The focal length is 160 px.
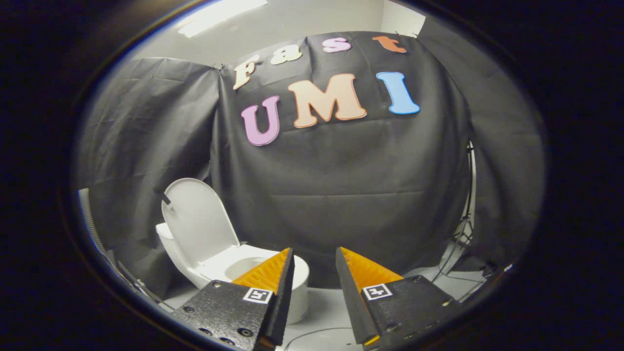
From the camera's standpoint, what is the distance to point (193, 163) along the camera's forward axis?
2.377ft

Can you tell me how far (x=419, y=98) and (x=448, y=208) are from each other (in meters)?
0.65

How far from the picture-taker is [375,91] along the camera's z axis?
0.61 meters

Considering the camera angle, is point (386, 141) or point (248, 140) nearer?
point (386, 141)

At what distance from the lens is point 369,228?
0.66 metres

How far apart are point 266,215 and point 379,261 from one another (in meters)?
0.67

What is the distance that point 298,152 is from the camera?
0.73 meters

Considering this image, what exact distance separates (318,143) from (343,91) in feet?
1.10

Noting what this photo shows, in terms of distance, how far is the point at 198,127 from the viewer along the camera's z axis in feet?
2.52

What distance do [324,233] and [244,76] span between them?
1303mm

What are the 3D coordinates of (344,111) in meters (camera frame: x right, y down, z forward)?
(0.131, -0.356, 0.653)

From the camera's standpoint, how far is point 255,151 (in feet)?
2.62

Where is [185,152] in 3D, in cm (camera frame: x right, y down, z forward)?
(-78.2, -18.2, 67.5)

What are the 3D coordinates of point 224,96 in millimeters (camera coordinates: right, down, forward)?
(-703, -724, 878)

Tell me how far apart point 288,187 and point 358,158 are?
35.6 centimetres

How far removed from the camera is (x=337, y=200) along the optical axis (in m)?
0.68

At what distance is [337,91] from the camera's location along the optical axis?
2.140ft

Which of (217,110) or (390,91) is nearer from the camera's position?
(390,91)

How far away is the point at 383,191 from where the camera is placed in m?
0.63

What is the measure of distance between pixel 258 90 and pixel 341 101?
549 mm

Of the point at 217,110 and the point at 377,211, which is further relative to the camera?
the point at 217,110
